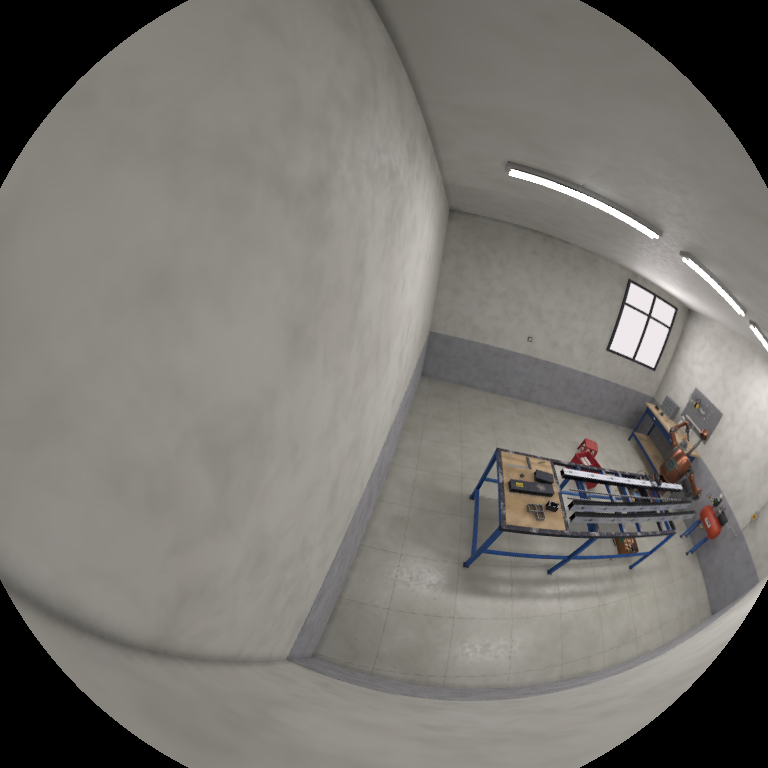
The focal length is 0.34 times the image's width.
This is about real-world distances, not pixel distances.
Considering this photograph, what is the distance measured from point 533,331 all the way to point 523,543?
328.5 cm

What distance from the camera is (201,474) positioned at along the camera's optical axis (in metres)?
0.263

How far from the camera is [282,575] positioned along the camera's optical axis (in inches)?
21.44

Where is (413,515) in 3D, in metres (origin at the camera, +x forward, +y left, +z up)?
(2.355, -0.294, -1.312)

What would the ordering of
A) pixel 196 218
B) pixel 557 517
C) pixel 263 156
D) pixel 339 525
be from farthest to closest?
pixel 557 517, pixel 339 525, pixel 263 156, pixel 196 218

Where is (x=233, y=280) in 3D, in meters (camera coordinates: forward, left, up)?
(0.257, 0.179, 0.123)

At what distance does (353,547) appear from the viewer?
169.3 cm

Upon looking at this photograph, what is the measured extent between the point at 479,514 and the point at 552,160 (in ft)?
9.941

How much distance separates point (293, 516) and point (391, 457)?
2345mm

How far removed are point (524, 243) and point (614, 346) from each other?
2530mm

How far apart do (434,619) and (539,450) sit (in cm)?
281.0

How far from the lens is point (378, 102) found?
0.380 metres

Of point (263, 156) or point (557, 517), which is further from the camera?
point (557, 517)

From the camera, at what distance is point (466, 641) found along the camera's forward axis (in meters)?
1.248

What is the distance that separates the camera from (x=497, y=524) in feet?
7.454

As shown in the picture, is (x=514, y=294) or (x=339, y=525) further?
(x=514, y=294)

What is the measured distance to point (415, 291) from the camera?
1.707 m

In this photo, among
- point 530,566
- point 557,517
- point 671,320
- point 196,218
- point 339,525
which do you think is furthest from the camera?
point 671,320

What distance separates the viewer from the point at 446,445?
129.55 inches

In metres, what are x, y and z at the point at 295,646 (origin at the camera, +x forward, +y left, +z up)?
(0.712, 0.412, -1.222)

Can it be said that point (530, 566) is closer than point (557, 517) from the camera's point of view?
No

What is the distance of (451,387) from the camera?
460.2 cm

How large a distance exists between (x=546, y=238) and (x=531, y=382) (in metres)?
2.554
